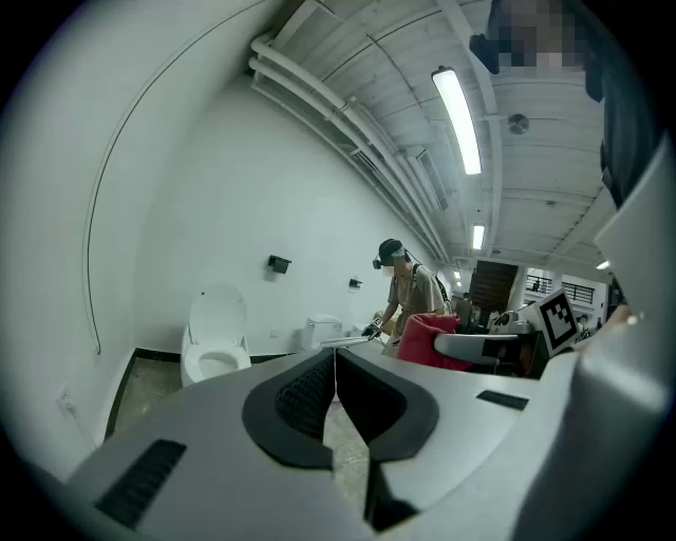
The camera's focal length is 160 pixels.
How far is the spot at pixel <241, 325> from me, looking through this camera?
Approx. 0.93 m

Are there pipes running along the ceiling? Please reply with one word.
Yes

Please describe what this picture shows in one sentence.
A wide-angle view past a gripper's dark jaws shows a white-walled indoor space with toilets along the wall, a person in a dark cap leaning forward, a red item nearby, and pipes and lights overhead.

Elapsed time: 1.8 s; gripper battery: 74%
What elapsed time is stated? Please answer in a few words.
1.8 s

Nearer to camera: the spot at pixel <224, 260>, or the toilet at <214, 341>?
The toilet at <214, 341>

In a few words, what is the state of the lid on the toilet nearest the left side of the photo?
Open and raised

